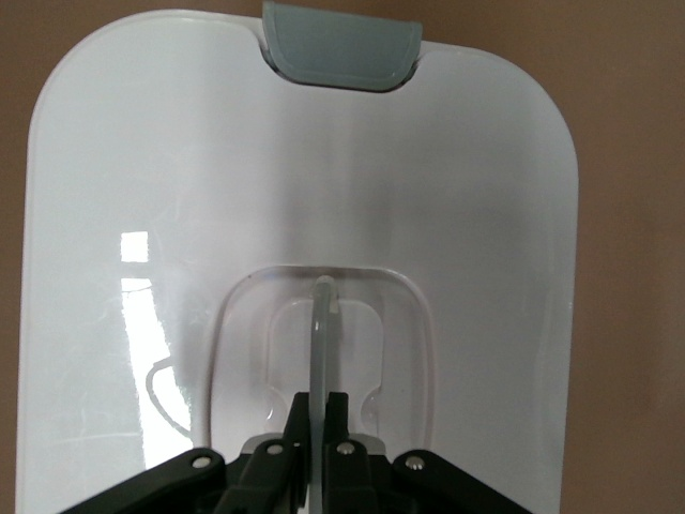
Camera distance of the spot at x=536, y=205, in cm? 20.1 cm from the camera.
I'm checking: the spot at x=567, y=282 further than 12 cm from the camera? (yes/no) Yes.
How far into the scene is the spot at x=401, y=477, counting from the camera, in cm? It's roughly 10.5 cm from the lens.
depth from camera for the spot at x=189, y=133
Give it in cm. It's roughly 17.5 cm from the lens.
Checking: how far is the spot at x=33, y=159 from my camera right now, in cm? Looks like 16.0 cm.
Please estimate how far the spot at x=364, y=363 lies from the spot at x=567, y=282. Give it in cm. ~11.0 cm
